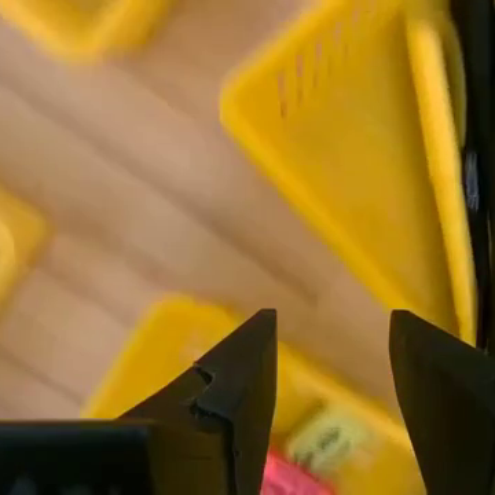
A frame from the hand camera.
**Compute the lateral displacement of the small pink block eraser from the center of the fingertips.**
1.9 cm to the left.

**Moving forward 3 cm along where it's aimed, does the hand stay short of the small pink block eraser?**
Yep.

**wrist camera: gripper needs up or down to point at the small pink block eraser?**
Down.

